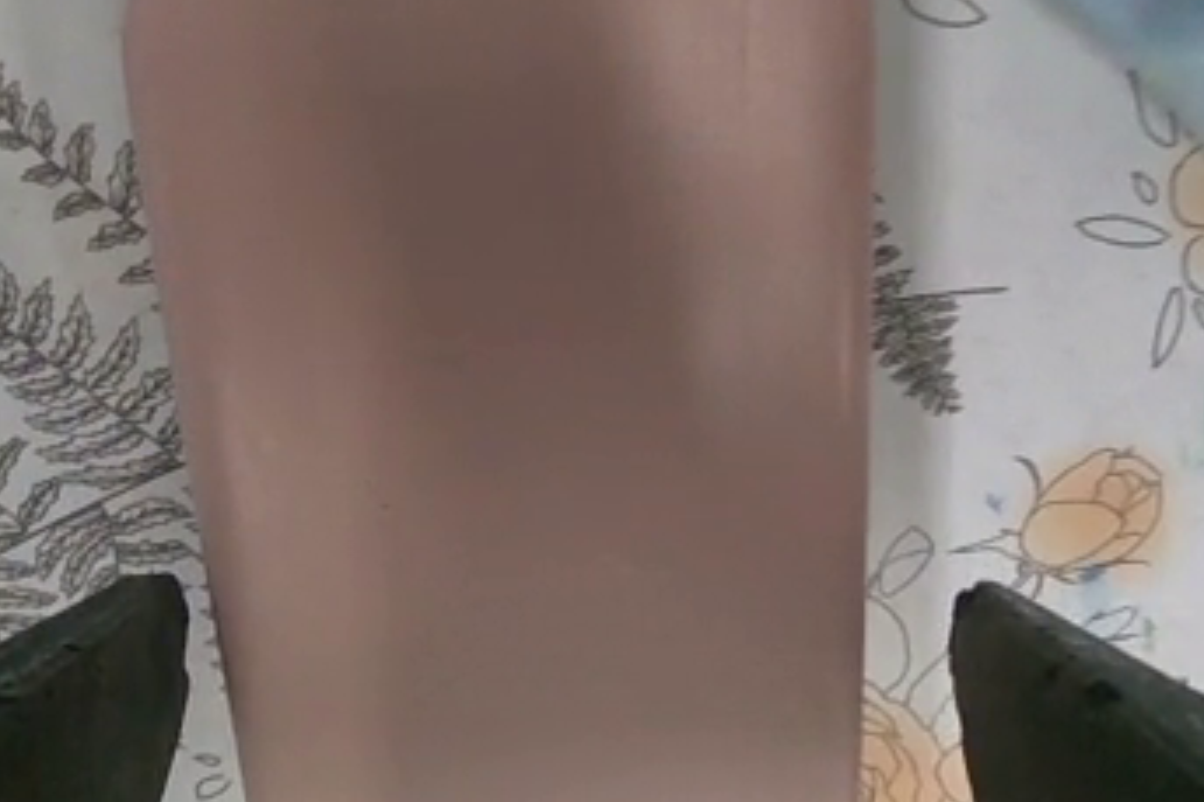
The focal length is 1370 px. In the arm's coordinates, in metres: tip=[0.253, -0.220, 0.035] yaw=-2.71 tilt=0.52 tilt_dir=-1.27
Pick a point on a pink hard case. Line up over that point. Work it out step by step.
Pink hard case: pixel (502, 527)
Going straight down, the gripper lands at: (561, 610)
Error right in the picture ≈ -0.007 m
Error up in the picture ≈ 0.014 m
Picture right, in the arm's axes = (cos(yaw), sin(yaw)) = (cos(-2.71), sin(-2.71)) = (-0.908, -0.418)
Picture up, in the arm's axes = (-sin(yaw), cos(yaw)) = (0.418, -0.908)
Move = error right · picture right + error up · picture up = -0.007 · (-0.908, -0.418) + 0.014 · (0.418, -0.908) = (0.012, -0.010) m
New position = tip + move = (0.253, -0.220) + (0.012, -0.010) = (0.265, -0.230) m
Length of the move = √(0.012² + (-0.010)²) = 0.016 m
Lined up before the move (within 0.02 m)? 0.016 < 0.02, so yes
